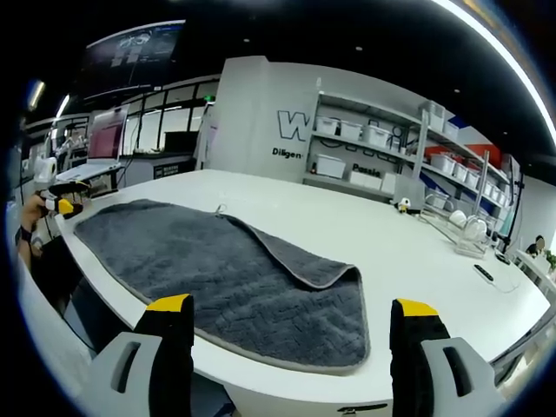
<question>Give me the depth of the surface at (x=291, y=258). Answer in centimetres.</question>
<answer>I'd estimate 35.1 cm.</answer>
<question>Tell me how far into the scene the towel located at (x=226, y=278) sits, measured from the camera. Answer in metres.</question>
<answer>0.268 m, roughly.</answer>
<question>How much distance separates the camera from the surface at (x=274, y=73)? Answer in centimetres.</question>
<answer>237.5 cm or so.</answer>
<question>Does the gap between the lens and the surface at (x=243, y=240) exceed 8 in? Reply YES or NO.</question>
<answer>YES</answer>
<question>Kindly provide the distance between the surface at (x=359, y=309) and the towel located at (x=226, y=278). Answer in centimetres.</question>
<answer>I'd say 21.3 cm.</answer>
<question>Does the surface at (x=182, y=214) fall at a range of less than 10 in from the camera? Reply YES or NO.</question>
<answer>NO</answer>
